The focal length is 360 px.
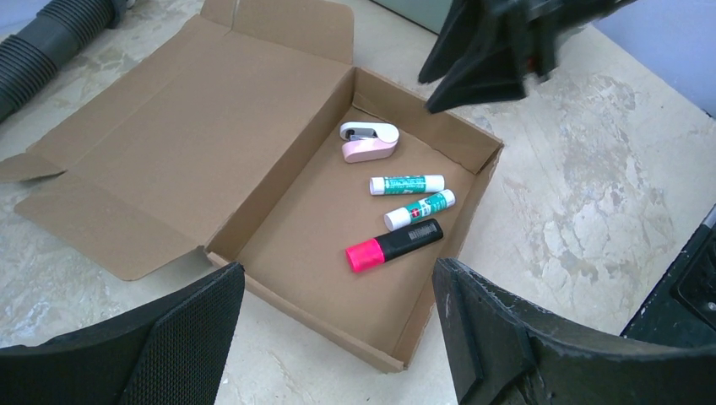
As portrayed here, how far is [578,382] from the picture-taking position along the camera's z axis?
0.06 meters

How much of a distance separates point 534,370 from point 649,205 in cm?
52.1

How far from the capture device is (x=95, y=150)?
36.9cm

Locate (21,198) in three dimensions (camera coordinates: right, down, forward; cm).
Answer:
(-32.7, -0.7, 34.3)

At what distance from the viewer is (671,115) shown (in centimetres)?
55.5

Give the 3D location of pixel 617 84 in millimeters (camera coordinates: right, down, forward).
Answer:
(402, -191, 567)

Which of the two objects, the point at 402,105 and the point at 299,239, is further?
the point at 402,105

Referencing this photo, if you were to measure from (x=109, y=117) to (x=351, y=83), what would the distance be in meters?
0.27

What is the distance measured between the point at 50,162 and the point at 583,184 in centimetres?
61.1

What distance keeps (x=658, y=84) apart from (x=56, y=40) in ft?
2.74

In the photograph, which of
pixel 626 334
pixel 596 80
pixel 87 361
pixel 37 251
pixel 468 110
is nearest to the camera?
pixel 87 361

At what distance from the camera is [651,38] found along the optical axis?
60.7 cm

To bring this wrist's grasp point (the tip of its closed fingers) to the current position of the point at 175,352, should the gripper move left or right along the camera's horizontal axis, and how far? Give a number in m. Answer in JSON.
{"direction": "left", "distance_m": 0.041}

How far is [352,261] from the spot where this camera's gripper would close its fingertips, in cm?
20.5

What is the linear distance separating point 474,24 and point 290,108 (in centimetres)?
19.4

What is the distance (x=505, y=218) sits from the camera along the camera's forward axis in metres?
0.42

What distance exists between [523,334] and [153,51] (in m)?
0.52

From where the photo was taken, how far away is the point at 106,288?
1.056 feet

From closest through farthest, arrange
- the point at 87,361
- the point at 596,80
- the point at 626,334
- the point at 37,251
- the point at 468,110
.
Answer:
the point at 87,361 → the point at 37,251 → the point at 626,334 → the point at 468,110 → the point at 596,80

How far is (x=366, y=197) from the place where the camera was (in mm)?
403

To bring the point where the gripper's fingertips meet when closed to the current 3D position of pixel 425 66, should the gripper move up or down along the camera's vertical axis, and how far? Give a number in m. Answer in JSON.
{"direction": "up", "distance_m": 0.146}

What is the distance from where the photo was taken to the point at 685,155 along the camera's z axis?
1.710 ft

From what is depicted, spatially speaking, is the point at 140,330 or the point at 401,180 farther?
the point at 401,180

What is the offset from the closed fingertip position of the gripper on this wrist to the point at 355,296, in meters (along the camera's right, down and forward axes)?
(0.000, 0.064, 0.205)

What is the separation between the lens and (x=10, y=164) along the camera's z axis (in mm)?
356

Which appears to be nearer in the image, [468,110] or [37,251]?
[37,251]

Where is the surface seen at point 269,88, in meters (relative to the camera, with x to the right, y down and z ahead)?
(-0.102, -0.128, 0.394)
